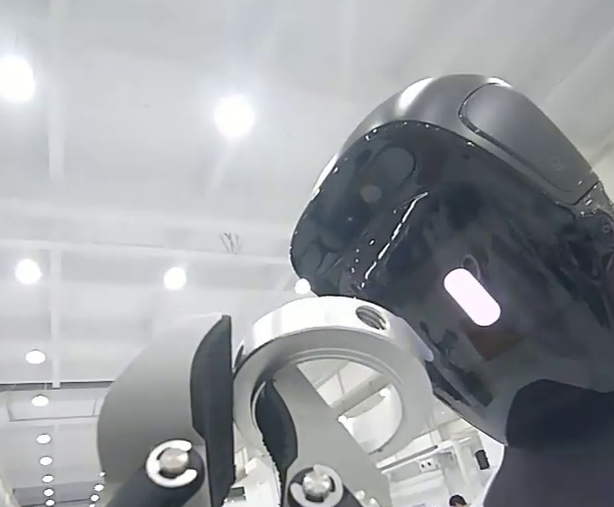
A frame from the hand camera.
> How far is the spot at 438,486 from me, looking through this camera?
Its depth is about 790 cm.
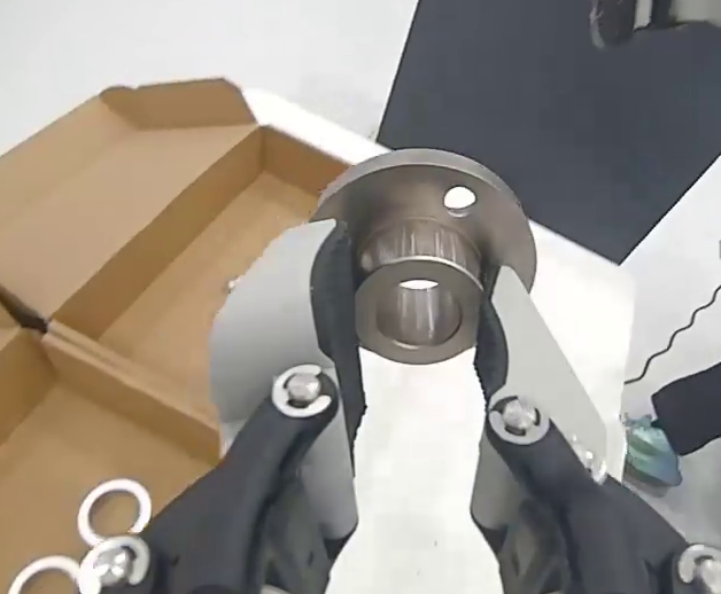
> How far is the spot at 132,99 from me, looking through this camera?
Its depth is about 70 cm.
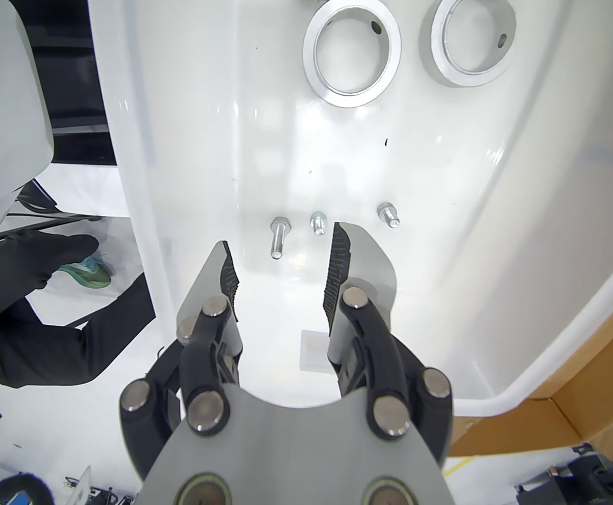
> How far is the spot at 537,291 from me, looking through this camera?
Its depth is about 18 cm.
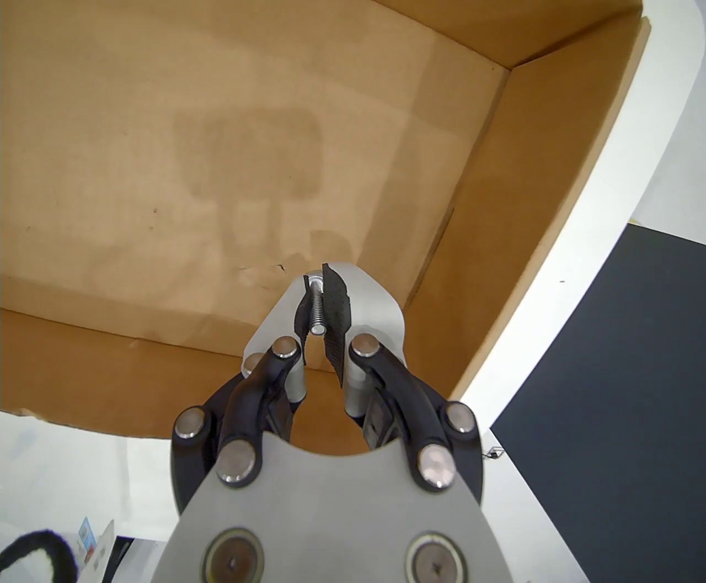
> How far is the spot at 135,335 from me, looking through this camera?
Its depth is about 16 cm.
